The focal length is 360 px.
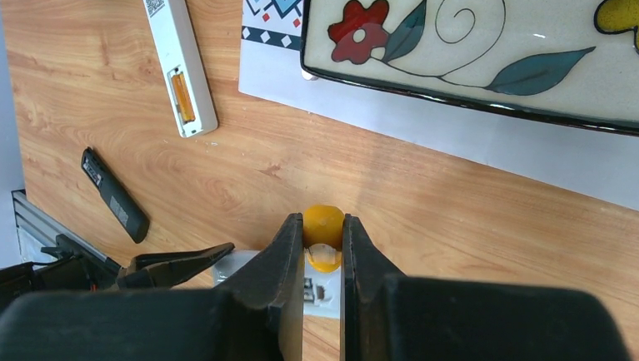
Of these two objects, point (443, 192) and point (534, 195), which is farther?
point (443, 192)

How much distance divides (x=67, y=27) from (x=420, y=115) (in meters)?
0.489

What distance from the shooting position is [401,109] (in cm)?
22.6

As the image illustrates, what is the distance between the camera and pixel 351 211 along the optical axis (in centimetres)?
26.7

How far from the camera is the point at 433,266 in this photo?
238mm

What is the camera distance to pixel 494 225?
212mm

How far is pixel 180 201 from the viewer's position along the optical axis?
0.388 meters

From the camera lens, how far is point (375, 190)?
9.96 inches

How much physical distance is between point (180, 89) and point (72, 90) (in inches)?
10.53

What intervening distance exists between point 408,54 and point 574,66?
8.1 cm

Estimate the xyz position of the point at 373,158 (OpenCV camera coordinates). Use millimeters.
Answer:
(38, -15, 249)

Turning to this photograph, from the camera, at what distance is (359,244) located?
10.5 cm

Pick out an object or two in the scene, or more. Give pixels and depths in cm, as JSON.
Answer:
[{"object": "screwdriver", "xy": [323, 220], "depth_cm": 12.8}]

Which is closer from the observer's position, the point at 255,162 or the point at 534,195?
the point at 534,195

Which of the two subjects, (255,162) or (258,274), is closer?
(258,274)

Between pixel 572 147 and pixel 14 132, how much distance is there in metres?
0.856

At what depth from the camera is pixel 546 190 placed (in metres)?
0.193

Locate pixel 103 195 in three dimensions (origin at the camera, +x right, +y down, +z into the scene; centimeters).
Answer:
(-27.7, 1.9, 45.8)
